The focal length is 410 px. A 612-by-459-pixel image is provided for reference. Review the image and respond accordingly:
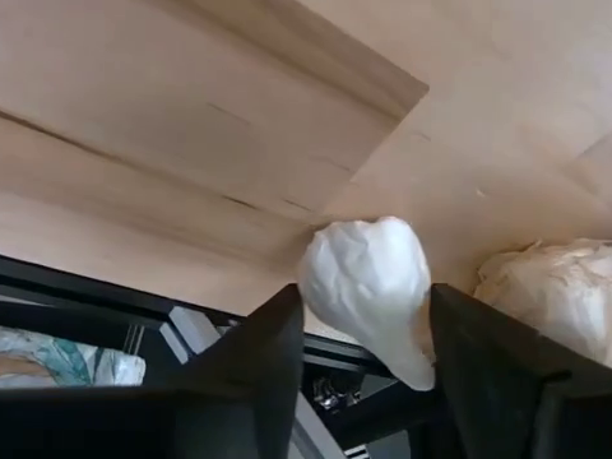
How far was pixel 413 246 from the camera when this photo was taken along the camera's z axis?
10.2 centimetres

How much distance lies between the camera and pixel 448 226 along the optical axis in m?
0.108

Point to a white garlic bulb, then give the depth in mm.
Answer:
(370, 293), 100 mm

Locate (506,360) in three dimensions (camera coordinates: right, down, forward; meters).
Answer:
(0.034, 0.022, 0.067)

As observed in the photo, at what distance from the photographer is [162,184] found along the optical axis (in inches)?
3.85

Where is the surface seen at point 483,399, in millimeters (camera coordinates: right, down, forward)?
(34, 32, 75)

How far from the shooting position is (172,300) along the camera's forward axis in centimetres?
13.4

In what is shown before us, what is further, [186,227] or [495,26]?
[186,227]

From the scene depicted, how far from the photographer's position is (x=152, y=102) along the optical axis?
0.266 ft

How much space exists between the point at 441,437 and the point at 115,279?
4.97 inches

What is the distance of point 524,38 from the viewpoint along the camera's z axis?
0.070 metres

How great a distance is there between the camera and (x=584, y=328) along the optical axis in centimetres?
8.2

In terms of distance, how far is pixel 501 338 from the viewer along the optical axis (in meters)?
0.071

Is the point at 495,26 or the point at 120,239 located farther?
the point at 120,239

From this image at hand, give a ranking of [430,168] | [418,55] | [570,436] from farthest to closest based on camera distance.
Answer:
[430,168] → [418,55] → [570,436]

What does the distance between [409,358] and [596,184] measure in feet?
0.207

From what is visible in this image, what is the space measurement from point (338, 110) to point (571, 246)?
6.8cm
